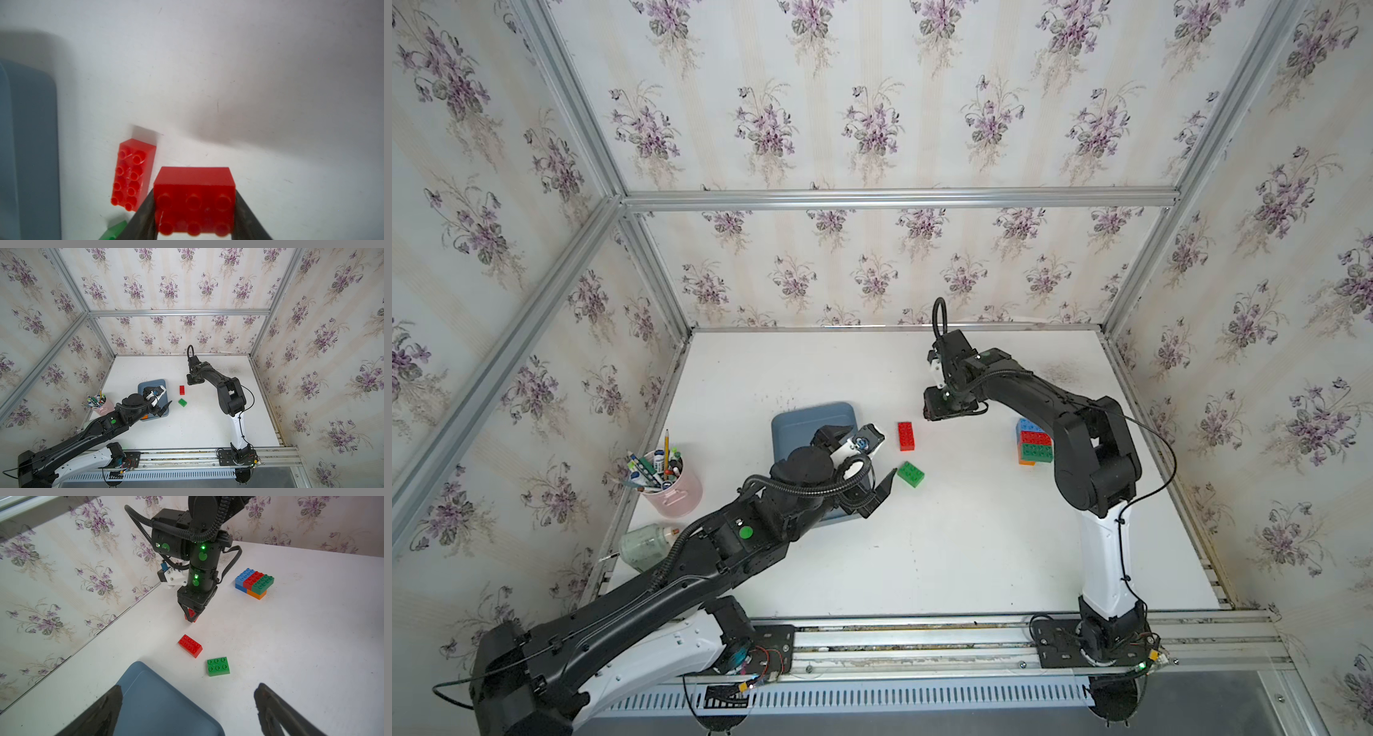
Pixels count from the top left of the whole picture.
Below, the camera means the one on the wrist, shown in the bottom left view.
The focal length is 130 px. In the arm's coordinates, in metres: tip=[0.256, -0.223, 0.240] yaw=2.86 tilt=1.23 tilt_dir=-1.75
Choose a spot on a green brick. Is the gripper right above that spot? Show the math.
Green brick: at (218, 666)
Spot straight below the gripper: (222, 725)
Gap right in the picture ≈ 0.009 m (measured in the arm's xy plane; from this camera angle, the point appears left of the landing spot)
Gap up in the picture ≈ 0.101 m
Picture right, in the arm's axes = (cos(yaw), sin(yaw)) = (cos(2.86), sin(2.86)) = (-0.961, 0.278)
Picture up, in the arm's axes = (-sin(yaw), cos(yaw)) = (-0.278, -0.961)
Move = gap right * picture right + gap up * picture up = 0.009 * (-0.961, 0.278) + 0.101 * (-0.278, -0.961) = (-0.037, -0.095) m
New position = tip + move = (0.256, -0.223) + (-0.037, -0.095) = (0.219, -0.318) m
Distance to move = sqrt((-0.037)^2 + (-0.095)^2) = 0.102 m
Lined up (within 0.02 m)? 0.102 >= 0.02, so no
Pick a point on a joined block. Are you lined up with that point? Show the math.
Joined block: at (253, 580)
Spot straight below the gripper: (222, 725)
Gap right in the picture ≈ 0.154 m
Gap up in the picture ≈ 0.330 m
Picture right, in the arm's axes = (cos(yaw), sin(yaw)) = (cos(2.86), sin(2.86)) = (-0.961, 0.278)
Picture up, in the arm's axes = (-sin(yaw), cos(yaw)) = (-0.278, -0.961)
Move = gap right * picture right + gap up * picture up = 0.154 * (-0.961, 0.278) + 0.330 * (-0.278, -0.961) = (-0.240, -0.274) m
New position = tip + move = (0.256, -0.223) + (-0.240, -0.274) = (0.016, -0.497) m
Distance to move = sqrt((-0.240)^2 + (-0.274)^2) = 0.364 m
Lined up (within 0.02 m)? 0.364 >= 0.02, so no
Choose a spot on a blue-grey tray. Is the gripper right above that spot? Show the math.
Blue-grey tray: at (157, 704)
Spot straight below the gripper: (222, 725)
Gap right in the picture ≈ -0.145 m
Gap up in the picture ≈ 0.043 m
Picture right, in the arm's axes = (cos(yaw), sin(yaw)) = (cos(2.86), sin(2.86)) = (-0.961, 0.278)
Picture up, in the arm's axes = (-sin(yaw), cos(yaw)) = (-0.278, -0.961)
Move = gap right * picture right + gap up * picture up = -0.145 * (-0.961, 0.278) + 0.043 * (-0.278, -0.961) = (0.127, -0.082) m
New position = tip + move = (0.256, -0.223) + (0.127, -0.082) = (0.383, -0.305) m
Distance to move = sqrt(0.127^2 + (-0.082)^2) = 0.151 m
Lined up (within 0.02 m)? 0.151 >= 0.02, so no
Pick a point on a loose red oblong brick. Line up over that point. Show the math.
Loose red oblong brick: at (190, 645)
Spot straight below the gripper: (222, 725)
Gap right in the picture ≈ -0.058 m
Gap up in the picture ≈ 0.161 m
Picture right, in the arm's axes = (cos(yaw), sin(yaw)) = (cos(2.86), sin(2.86)) = (-0.961, 0.278)
Picture up, in the arm's axes = (-sin(yaw), cos(yaw)) = (-0.278, -0.961)
Move = gap right * picture right + gap up * picture up = -0.058 * (-0.961, 0.278) + 0.161 * (-0.278, -0.961) = (0.011, -0.171) m
New position = tip + move = (0.256, -0.223) + (0.011, -0.171) = (0.267, -0.394) m
Distance to move = sqrt(0.011^2 + (-0.171)^2) = 0.171 m
Lined up before moving (within 0.02 m)? 0.171 >= 0.02, so no
